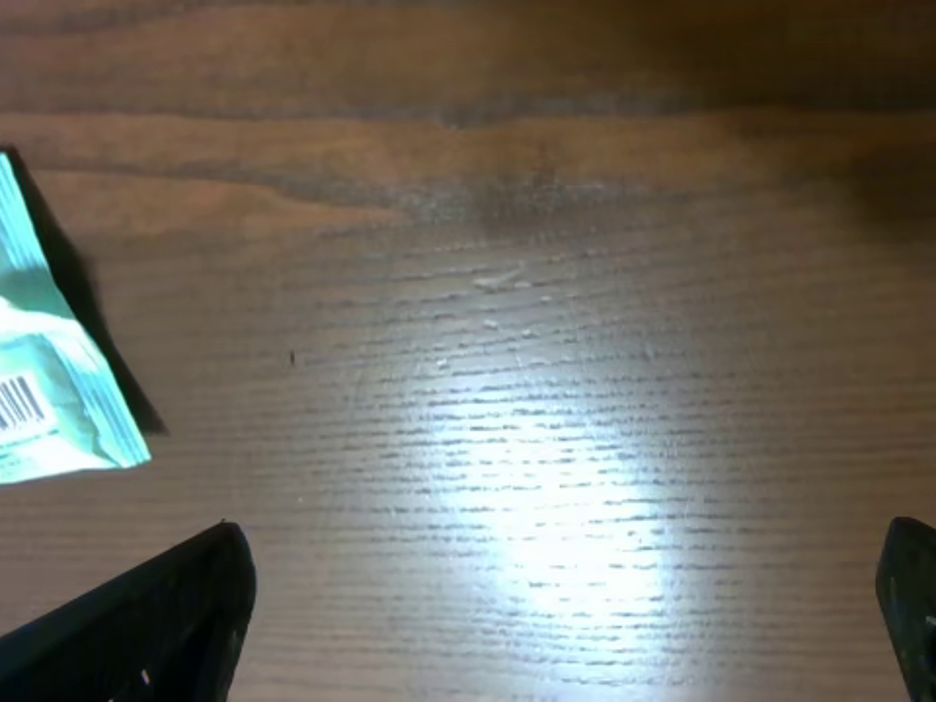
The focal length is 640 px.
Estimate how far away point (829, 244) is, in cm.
14.5
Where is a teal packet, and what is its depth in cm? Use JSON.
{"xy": [34, 416], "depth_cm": 16.8}
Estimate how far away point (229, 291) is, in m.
0.166
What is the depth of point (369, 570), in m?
0.191
